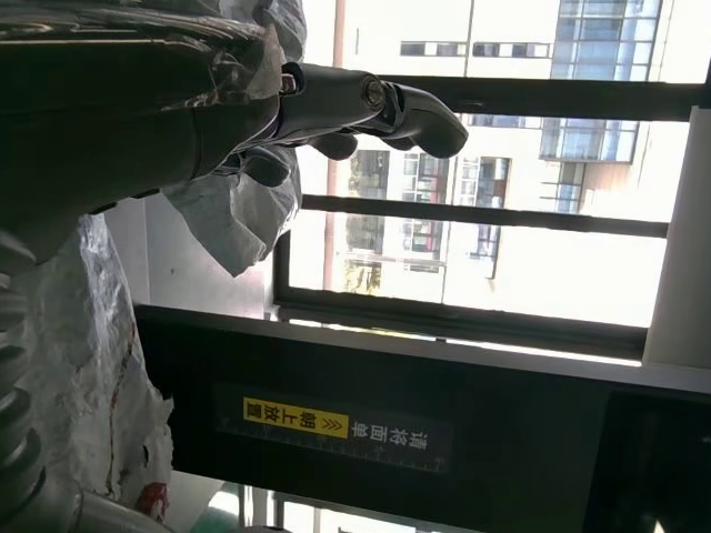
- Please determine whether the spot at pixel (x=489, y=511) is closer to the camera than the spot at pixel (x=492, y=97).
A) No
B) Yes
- B) Yes
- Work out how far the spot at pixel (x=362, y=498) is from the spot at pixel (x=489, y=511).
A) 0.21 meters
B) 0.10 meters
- B) 0.10 meters
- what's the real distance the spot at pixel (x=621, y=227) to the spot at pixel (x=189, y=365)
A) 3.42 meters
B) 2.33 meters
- B) 2.33 meters
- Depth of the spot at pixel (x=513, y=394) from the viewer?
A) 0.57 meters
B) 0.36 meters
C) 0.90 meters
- B) 0.36 meters
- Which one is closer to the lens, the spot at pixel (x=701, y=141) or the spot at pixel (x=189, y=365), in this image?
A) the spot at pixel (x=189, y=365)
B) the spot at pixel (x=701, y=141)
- A) the spot at pixel (x=189, y=365)
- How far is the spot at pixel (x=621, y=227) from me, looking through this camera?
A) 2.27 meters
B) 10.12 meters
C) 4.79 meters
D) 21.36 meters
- A) 2.27 meters
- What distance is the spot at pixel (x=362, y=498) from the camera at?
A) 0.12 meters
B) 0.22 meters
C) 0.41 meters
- C) 0.41 meters
